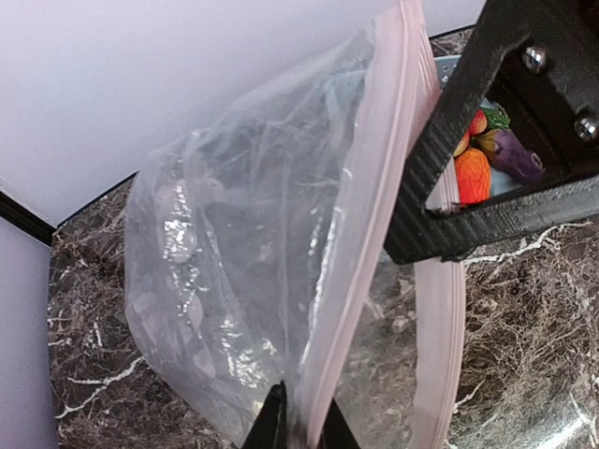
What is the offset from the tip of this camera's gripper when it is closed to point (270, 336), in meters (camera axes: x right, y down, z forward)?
(-0.023, 0.055, 0.210)

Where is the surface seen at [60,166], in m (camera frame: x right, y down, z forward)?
(-0.402, -0.103, 0.452)

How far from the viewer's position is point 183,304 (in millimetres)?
347

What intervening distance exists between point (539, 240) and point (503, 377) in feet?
0.48

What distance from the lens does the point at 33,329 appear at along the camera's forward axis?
413 mm

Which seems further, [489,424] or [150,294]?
[150,294]

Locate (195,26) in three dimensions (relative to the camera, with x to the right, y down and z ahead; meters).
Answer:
(-0.133, -0.274, 0.372)

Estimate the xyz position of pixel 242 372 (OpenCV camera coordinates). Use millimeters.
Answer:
(-48, 144, 290)

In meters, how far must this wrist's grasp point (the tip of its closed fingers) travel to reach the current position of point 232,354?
0.23

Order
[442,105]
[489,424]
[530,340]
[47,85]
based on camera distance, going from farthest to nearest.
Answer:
[47,85] > [530,340] > [489,424] > [442,105]

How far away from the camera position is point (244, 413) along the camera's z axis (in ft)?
0.89

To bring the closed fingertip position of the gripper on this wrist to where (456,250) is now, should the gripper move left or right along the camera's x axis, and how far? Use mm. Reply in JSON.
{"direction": "right", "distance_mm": 40}

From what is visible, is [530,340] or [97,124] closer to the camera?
[530,340]

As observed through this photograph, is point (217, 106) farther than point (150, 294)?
Yes

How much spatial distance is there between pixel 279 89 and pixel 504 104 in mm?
432

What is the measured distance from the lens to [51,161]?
1.433ft

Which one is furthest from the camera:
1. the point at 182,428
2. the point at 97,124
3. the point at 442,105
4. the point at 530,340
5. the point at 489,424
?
the point at 97,124

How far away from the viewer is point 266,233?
0.36 metres

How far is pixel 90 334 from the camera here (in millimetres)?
371

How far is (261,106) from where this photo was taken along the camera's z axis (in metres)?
0.47

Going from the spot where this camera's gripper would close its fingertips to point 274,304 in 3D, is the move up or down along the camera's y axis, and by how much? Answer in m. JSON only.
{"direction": "down", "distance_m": 0.026}

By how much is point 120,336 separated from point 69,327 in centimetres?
11.9

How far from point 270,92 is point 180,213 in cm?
23.1

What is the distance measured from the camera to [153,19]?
340 millimetres

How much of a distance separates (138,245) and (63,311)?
0.595 feet

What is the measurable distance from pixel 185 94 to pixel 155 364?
1.261 feet

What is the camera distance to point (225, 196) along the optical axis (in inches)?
16.10
